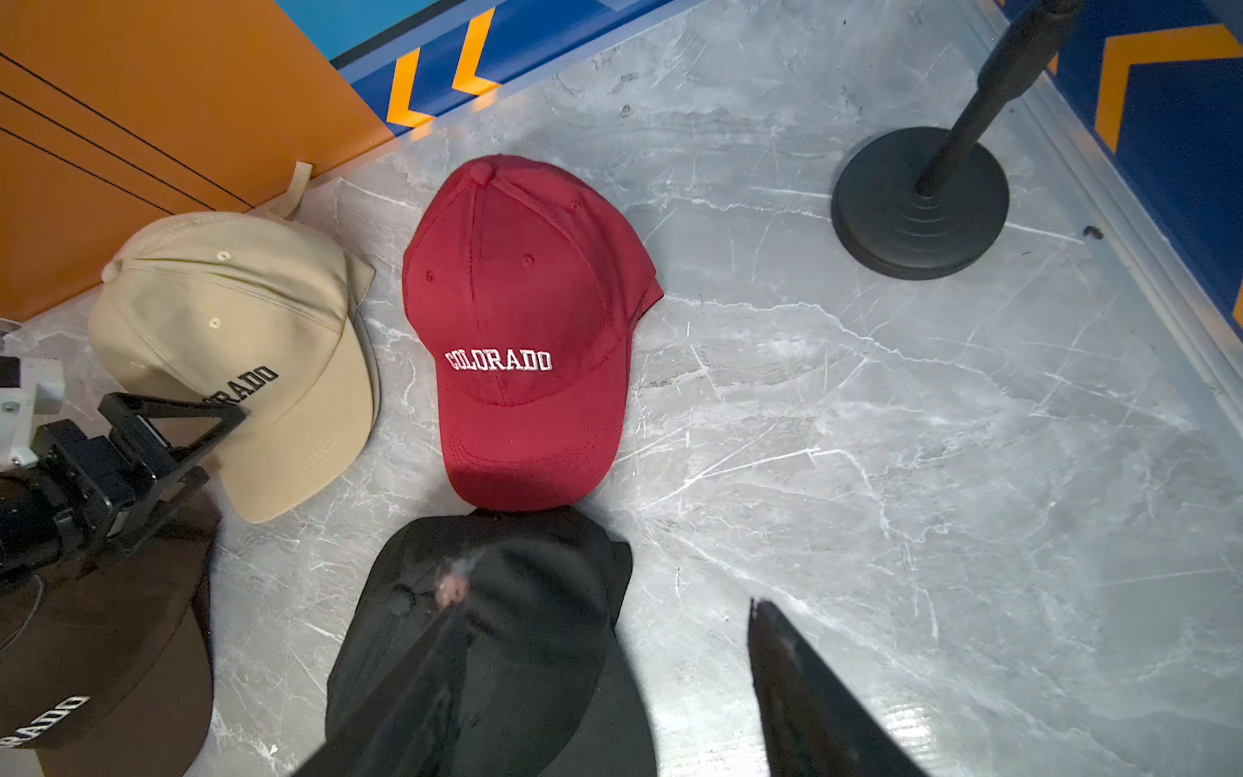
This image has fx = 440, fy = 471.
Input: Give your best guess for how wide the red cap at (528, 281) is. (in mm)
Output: about 172mm
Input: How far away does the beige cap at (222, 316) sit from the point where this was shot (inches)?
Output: about 14.0in
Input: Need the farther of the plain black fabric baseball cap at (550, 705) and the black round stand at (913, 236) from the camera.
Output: the black round stand
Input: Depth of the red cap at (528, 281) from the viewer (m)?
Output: about 0.285m
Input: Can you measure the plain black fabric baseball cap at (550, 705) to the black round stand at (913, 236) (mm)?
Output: about 380mm
